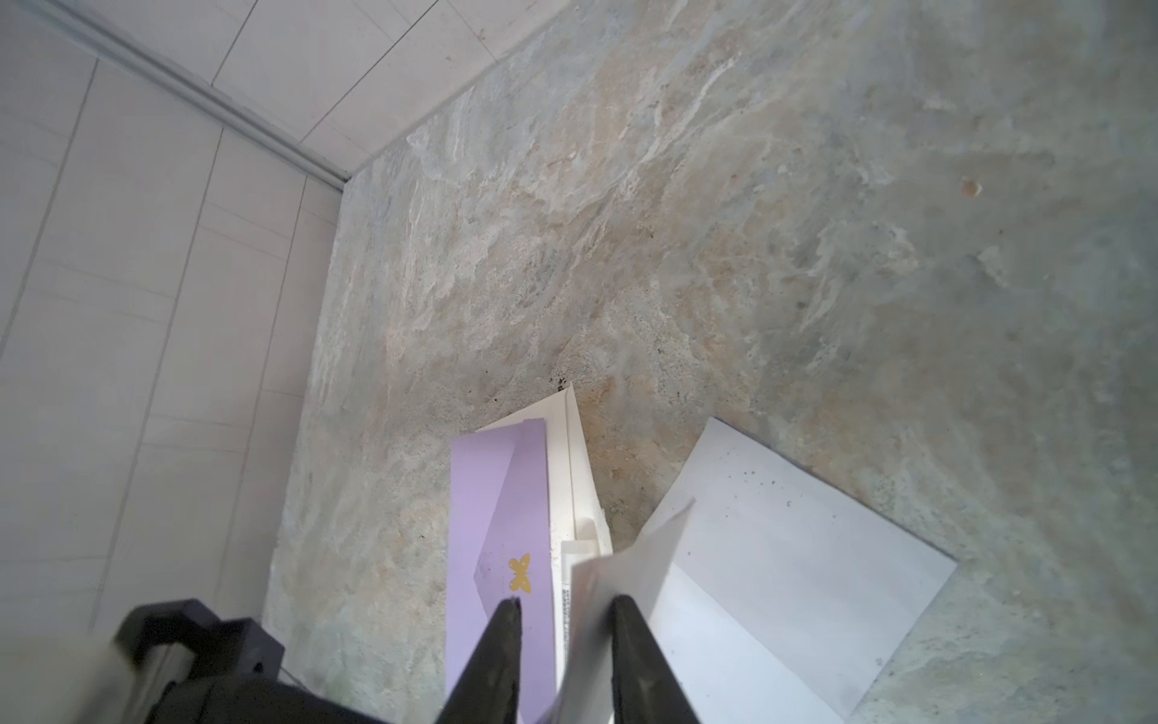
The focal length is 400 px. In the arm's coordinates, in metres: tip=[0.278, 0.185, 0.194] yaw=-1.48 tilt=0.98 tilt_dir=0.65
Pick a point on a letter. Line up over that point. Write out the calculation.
Letter: at (782, 565)
Where the gripper would land: (751, 566)
Offset right in the image ≈ 0.016 m
Offset up in the image ≈ 0.002 m
Image right, in the arm's axes = (cos(yaw), sin(yaw)) = (cos(-1.48), sin(-1.48)) = (0.091, -0.996)
Image up, in the arm's axes = (-sin(yaw), cos(yaw)) = (0.996, 0.091)
Move = offset right × image right + offset up × image up = 0.016 × (0.091, -0.996) + 0.002 × (0.996, 0.091) = (0.003, -0.016) m
Target = tip + move = (0.278, 0.185) + (0.003, -0.016) = (0.281, 0.169) m
Distance to move = √(0.003² + (-0.016)²) = 0.016 m
Lined up to begin with (within 0.02 m)? 0.016 < 0.02, so yes
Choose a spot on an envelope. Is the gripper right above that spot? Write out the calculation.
Envelope: at (496, 502)
Where the gripper would land: (751, 566)
Offset right in the image ≈ -0.197 m
Offset up in the image ≈ 0.041 m
Image right, in the arm's axes = (cos(yaw), sin(yaw)) = (cos(-1.48), sin(-1.48)) = (0.091, -0.996)
Image up, in the arm's axes = (-sin(yaw), cos(yaw)) = (0.996, 0.091)
Move = offset right × image right + offset up × image up = -0.197 × (0.091, -0.996) + 0.041 × (0.996, 0.091) = (0.023, 0.200) m
Target = tip + move = (0.278, 0.185) + (0.023, 0.200) = (0.301, 0.385) m
Distance to move = √(0.023² + 0.200²) = 0.201 m
Lined up (within 0.02 m)? 0.201 ≥ 0.02, so no
